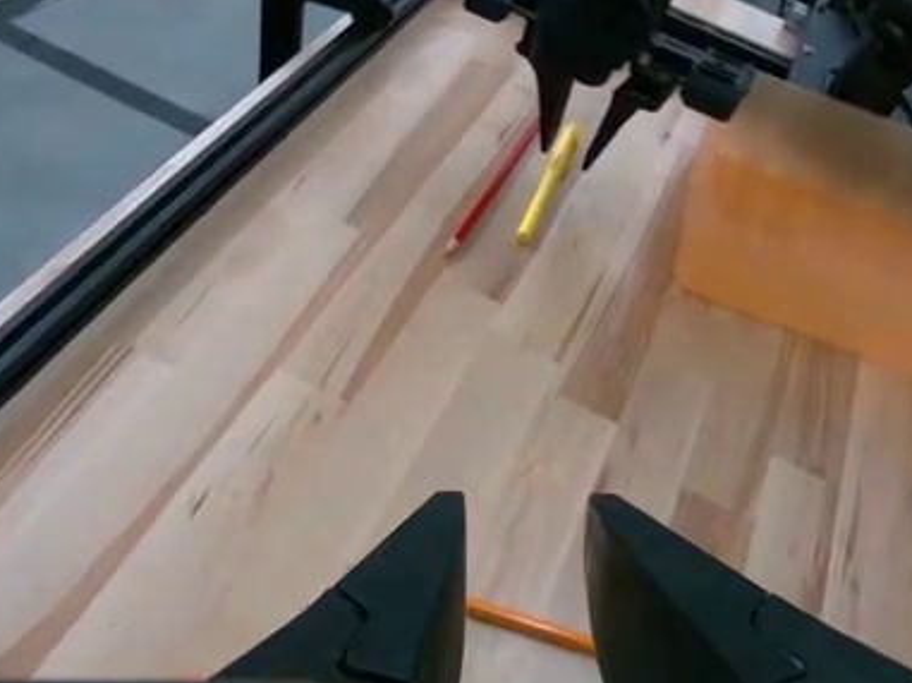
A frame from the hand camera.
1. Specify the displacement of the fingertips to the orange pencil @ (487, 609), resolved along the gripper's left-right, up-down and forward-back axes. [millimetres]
left 2; down 159; forward 208
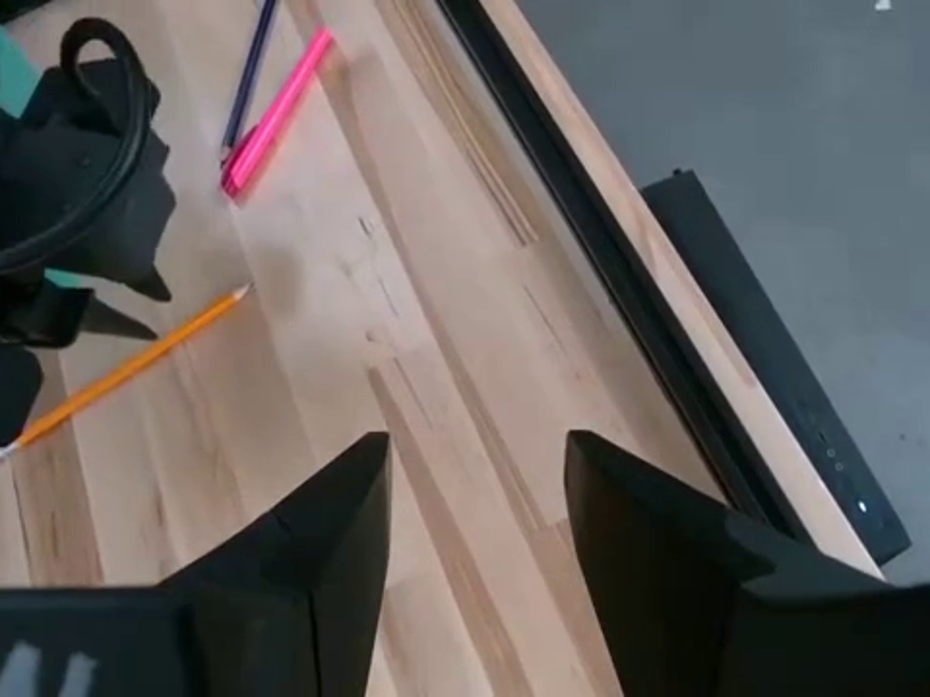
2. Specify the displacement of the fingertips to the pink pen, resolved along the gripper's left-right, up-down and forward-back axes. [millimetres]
left 130; up 25; forward 332
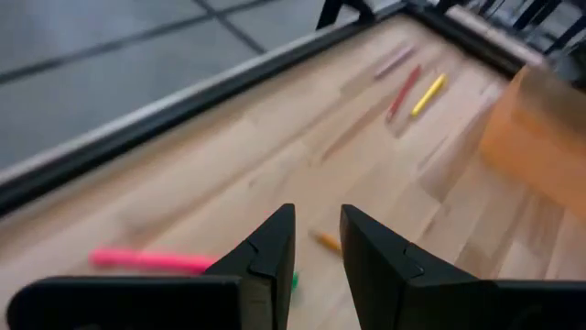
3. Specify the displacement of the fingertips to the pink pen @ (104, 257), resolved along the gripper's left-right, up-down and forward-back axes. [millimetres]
left 169; down 98; forward 107
